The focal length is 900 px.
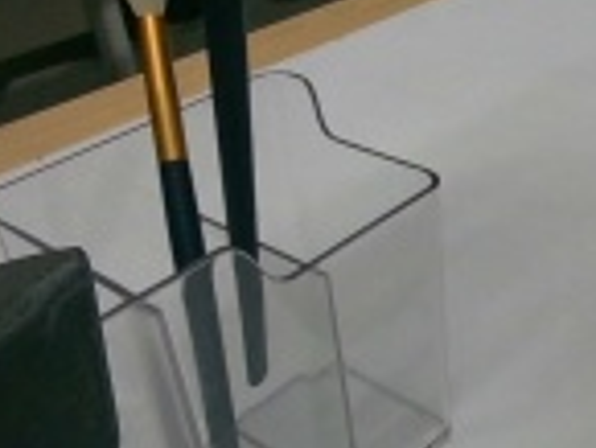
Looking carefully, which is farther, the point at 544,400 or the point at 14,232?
the point at 544,400

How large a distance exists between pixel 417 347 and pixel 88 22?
73.94 inches

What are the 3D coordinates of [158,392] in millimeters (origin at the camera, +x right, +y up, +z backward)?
(-26, -33, -178)

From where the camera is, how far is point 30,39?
1.942m

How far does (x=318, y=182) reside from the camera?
0.256 m

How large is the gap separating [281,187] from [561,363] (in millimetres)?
109

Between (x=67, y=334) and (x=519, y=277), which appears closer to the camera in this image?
(x=67, y=334)

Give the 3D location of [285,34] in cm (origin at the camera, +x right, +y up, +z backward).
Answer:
(-0.4, 12.6, -63.3)

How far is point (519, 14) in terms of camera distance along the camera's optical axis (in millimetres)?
581

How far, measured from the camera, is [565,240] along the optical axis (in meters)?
0.348

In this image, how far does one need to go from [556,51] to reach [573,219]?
192 millimetres

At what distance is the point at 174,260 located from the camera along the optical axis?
22.9 cm

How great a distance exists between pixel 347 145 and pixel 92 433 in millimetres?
170

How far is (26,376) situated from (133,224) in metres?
0.165

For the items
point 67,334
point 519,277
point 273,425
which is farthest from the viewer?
point 519,277

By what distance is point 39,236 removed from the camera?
0.222 meters

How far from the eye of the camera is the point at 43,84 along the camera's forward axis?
7.759 feet

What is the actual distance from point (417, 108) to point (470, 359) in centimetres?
20.6

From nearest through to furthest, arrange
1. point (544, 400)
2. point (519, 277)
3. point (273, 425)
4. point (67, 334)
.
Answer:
point (67, 334)
point (273, 425)
point (544, 400)
point (519, 277)

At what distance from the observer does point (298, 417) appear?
8.24 inches

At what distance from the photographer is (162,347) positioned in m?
0.175

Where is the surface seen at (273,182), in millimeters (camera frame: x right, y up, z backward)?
(-6, 11, -262)

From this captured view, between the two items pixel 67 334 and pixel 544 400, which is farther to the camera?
pixel 544 400
